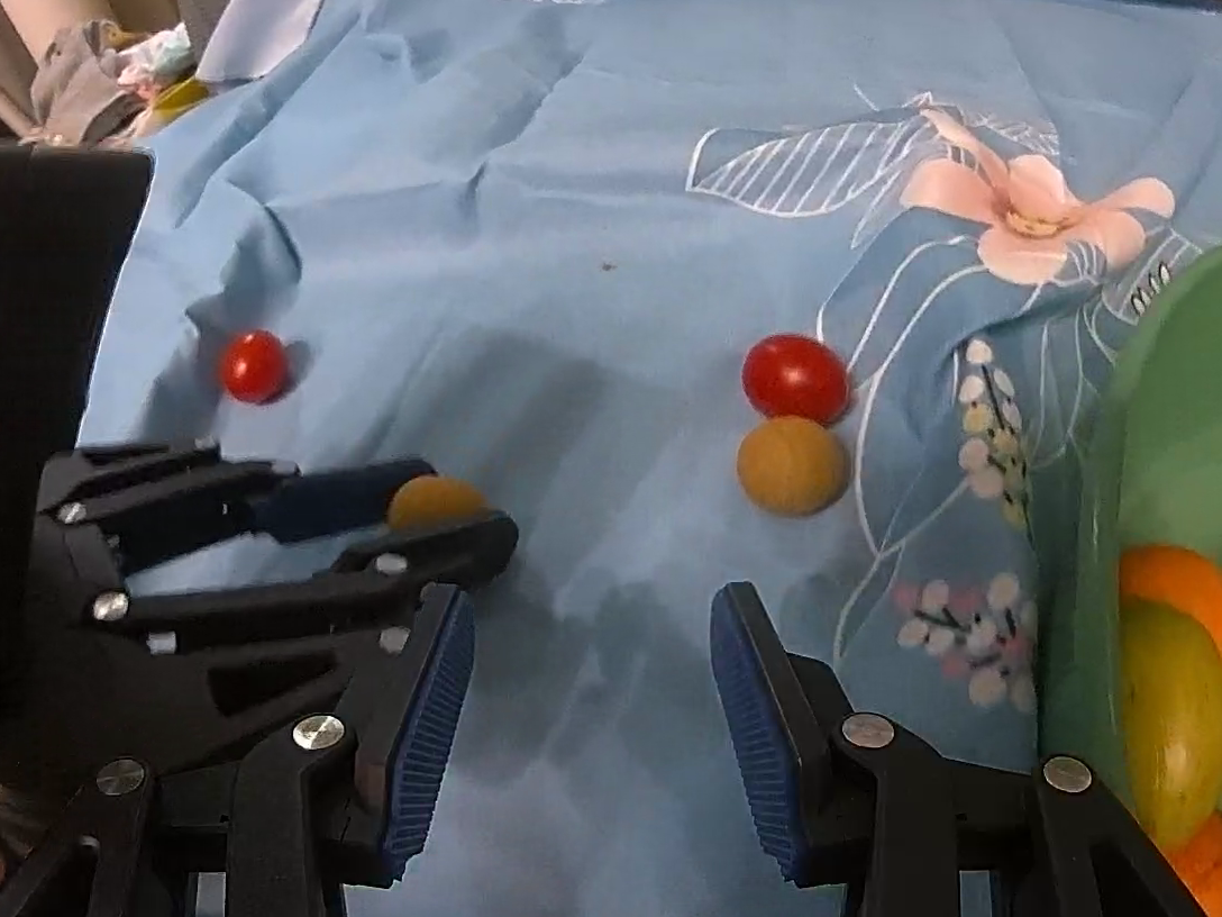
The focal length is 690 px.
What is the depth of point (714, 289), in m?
0.226
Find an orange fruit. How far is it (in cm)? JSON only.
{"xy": [1176, 577], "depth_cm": 10.0}
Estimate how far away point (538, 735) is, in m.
0.155
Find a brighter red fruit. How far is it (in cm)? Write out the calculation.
Location: (790, 374)
Endpoints: (742, 369), (849, 385)
Apparent size = √((849 - 742)² + (385 - 369)²) = 108 px
Actual size ≈ 3.0 cm
Distance from the camera = focal length · actual size / apparent size = 690 · 3.0 / 108 = 19.2 cm
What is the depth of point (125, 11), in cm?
85.9
